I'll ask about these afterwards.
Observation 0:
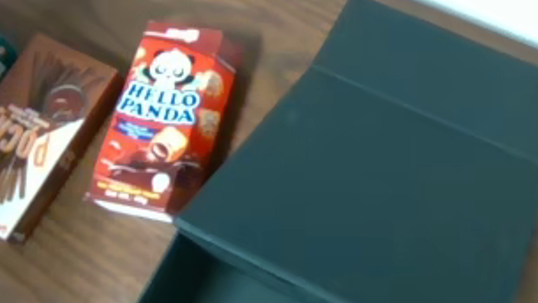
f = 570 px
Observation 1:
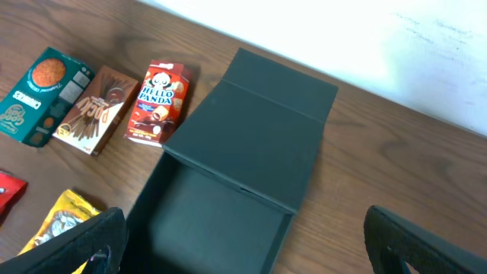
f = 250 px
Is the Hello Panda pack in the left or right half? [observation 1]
Left
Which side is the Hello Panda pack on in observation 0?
Left
